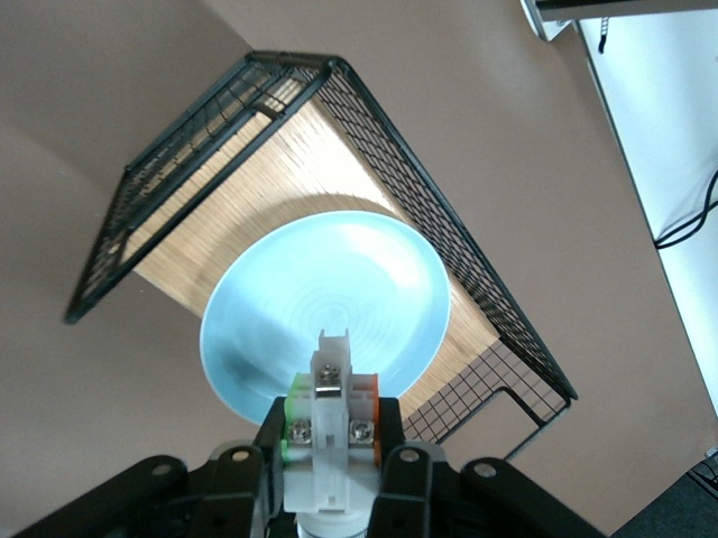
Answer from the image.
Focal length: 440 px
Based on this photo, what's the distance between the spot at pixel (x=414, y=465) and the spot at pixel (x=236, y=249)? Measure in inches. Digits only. 8.1
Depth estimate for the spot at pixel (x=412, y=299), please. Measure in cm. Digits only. 34.2
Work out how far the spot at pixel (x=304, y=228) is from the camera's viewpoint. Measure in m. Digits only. 0.281
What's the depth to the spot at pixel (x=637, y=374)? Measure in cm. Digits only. 80.2
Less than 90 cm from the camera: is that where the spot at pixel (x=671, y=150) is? Yes.
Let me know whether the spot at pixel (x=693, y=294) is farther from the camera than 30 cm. Yes.
